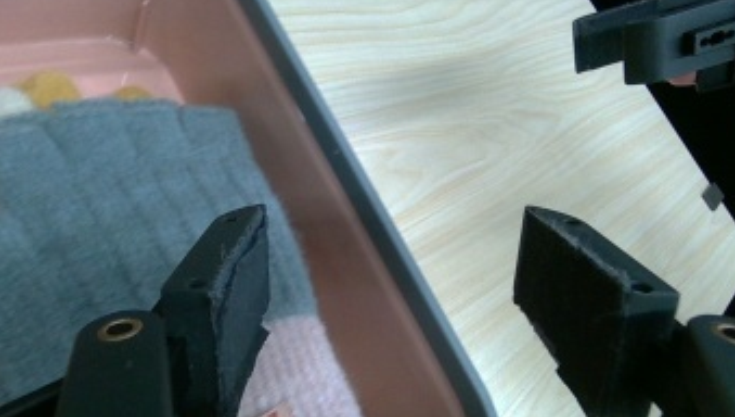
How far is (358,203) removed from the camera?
17.5 cm

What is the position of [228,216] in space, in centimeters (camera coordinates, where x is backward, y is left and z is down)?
(-9.4, 2.8, 0.2)

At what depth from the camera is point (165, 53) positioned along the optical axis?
0.786 feet

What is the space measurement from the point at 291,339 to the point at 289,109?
90mm

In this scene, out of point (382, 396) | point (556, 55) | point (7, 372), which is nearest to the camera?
point (7, 372)

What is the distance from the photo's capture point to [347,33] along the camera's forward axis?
336 mm

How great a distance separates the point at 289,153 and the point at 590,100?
1.302 ft

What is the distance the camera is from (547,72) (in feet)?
1.51

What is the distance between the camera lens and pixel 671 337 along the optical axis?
7.0 cm

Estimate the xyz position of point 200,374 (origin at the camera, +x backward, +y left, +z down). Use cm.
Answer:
(-7.1, 2.5, 2.5)

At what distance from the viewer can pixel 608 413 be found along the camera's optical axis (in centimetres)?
7.6

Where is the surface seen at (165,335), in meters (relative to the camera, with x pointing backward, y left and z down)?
(-0.064, 0.028, 0.018)

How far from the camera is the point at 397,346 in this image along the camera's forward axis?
181 millimetres

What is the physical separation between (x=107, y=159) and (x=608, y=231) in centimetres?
38.8

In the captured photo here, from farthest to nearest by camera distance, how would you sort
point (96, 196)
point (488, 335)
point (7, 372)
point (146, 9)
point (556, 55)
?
point (556, 55) > point (488, 335) > point (146, 9) > point (96, 196) > point (7, 372)

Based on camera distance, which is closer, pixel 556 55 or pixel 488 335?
pixel 488 335

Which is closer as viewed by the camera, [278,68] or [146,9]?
[278,68]

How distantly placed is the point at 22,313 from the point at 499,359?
252 mm

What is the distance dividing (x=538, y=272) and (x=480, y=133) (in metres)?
0.29

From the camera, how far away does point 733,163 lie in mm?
600

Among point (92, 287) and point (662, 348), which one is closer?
point (662, 348)

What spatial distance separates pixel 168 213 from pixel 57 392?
100mm

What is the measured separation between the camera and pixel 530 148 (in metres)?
0.40
